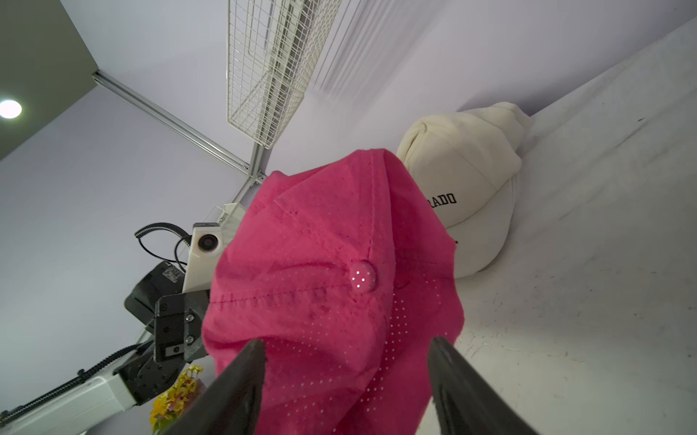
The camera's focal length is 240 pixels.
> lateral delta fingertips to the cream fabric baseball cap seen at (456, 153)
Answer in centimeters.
Just about 14.3 centimeters right.
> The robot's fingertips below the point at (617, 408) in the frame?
No.
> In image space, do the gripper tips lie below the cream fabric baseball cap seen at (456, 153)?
Yes.
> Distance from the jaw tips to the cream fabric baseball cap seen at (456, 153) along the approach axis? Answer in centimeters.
Approximately 25.7 centimeters.
